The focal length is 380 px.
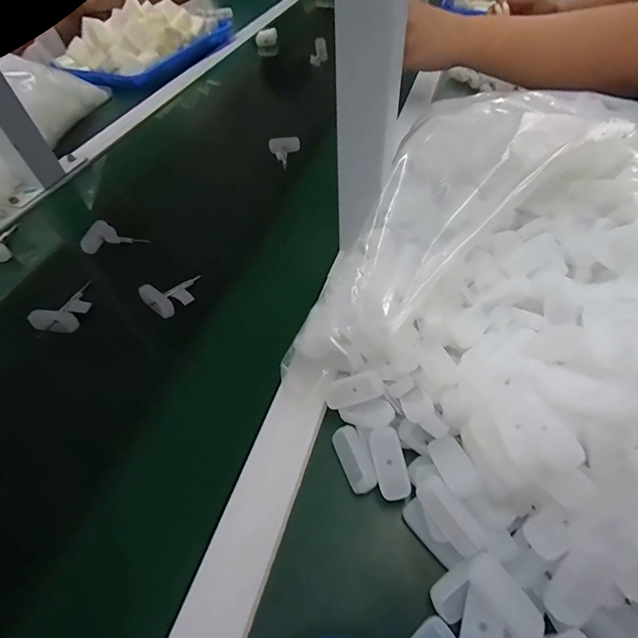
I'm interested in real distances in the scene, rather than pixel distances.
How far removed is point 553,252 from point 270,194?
2.447 feet

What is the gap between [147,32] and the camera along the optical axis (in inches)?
27.11

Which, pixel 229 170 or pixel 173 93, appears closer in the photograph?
pixel 173 93

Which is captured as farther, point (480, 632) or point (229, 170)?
point (229, 170)

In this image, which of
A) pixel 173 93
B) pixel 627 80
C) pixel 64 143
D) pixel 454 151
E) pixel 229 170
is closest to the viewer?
pixel 454 151

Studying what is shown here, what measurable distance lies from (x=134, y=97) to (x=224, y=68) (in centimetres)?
23.2

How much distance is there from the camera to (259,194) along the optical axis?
92.7 centimetres

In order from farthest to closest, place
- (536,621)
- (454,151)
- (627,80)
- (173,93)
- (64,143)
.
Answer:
(173,93) → (64,143) → (627,80) → (454,151) → (536,621)

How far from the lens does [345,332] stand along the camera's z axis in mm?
275

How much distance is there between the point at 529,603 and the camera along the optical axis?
0.196 meters

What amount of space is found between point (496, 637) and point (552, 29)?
0.621 metres

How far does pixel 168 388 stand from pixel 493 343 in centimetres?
42.3

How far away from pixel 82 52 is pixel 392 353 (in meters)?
0.821

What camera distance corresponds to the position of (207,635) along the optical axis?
35.2 cm

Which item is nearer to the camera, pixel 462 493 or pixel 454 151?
pixel 462 493

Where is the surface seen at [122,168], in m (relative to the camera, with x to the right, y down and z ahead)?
(-0.395, -0.303, 0.761)

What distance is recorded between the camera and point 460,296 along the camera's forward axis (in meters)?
0.301

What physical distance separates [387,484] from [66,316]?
31.5cm

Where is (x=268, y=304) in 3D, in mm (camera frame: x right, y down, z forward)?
(-87, -25, 652)

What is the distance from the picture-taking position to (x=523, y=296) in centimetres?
28.6

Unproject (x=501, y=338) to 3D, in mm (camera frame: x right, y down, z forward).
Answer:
(127, 14, 262)

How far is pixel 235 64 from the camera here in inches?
31.94

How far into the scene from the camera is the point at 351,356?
0.891 feet
